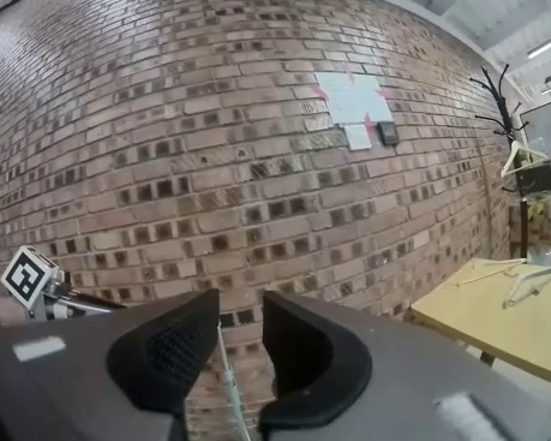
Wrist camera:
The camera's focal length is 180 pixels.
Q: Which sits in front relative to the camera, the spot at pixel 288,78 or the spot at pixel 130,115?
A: The spot at pixel 130,115
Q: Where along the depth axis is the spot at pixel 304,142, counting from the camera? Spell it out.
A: Five hundred thirty-nine millimetres
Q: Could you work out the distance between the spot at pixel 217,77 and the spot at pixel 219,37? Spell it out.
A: Two hundred eight millimetres
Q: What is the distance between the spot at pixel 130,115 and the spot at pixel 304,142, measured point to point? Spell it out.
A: Five hundred seventy-eight millimetres
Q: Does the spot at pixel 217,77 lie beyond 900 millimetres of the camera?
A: Nope
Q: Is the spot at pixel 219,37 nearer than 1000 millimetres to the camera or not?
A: Yep
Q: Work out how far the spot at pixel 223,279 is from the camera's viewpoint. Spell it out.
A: Four hundred ninety-nine millimetres
